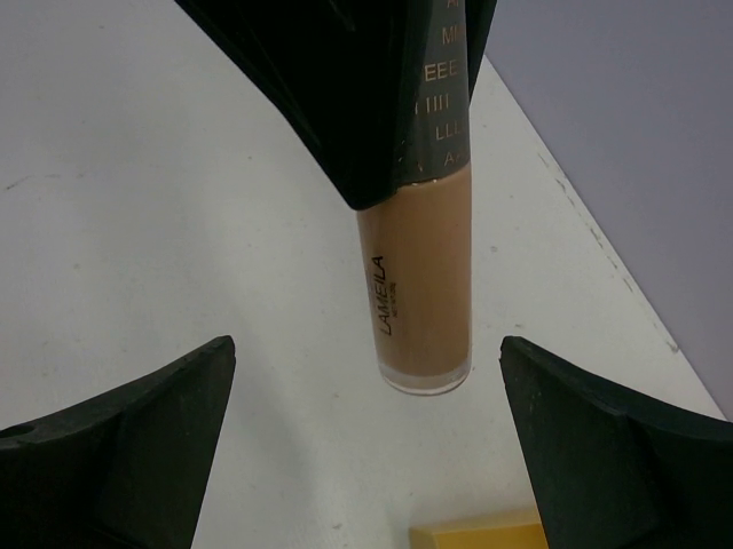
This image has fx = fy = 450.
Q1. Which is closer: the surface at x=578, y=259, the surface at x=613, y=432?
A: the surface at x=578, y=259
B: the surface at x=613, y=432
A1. B

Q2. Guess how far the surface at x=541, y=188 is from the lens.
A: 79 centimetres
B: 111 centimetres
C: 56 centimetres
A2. C

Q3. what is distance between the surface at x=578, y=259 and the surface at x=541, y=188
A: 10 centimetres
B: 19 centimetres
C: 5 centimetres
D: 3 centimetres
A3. A

